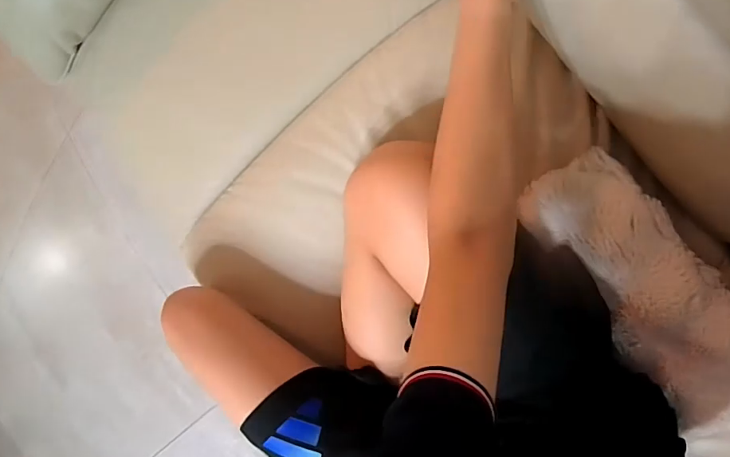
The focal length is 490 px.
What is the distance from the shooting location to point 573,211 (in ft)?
1.496

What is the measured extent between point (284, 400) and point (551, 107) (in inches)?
17.79

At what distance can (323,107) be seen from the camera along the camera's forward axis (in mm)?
574

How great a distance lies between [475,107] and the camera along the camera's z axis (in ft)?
1.278

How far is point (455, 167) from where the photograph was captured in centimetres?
39.4

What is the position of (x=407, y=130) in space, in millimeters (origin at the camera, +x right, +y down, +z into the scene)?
(46, -110, 543)

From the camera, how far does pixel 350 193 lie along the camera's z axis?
1.711ft

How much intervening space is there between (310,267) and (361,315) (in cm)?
9.5

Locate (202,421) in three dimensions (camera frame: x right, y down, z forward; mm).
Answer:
(-478, 522, 1237)

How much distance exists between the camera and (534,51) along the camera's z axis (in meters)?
0.505

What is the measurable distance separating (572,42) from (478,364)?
0.317 m

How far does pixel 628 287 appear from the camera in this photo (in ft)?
1.508

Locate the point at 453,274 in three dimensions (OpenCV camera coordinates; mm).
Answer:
(67, 35, 374)

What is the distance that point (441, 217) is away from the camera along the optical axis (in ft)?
1.299

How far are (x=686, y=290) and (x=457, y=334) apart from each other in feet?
0.908

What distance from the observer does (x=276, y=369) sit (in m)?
0.541
